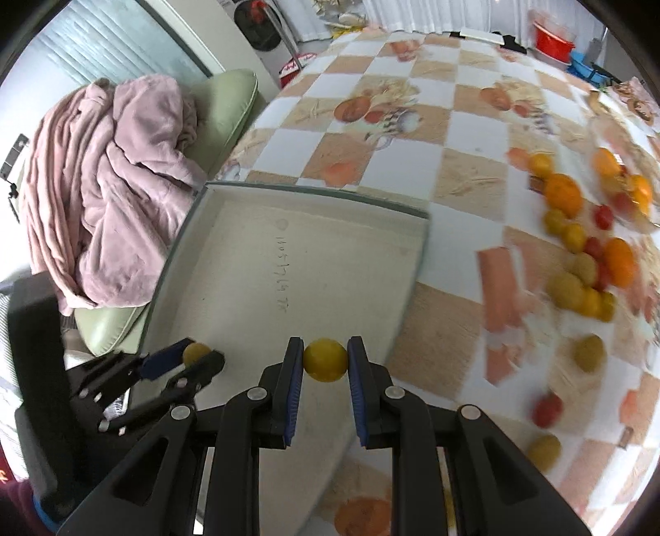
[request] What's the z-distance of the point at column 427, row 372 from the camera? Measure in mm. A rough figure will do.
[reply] 146
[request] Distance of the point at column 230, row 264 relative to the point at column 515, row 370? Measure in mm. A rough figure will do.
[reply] 241
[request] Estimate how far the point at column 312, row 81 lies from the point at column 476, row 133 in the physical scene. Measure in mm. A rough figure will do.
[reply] 236
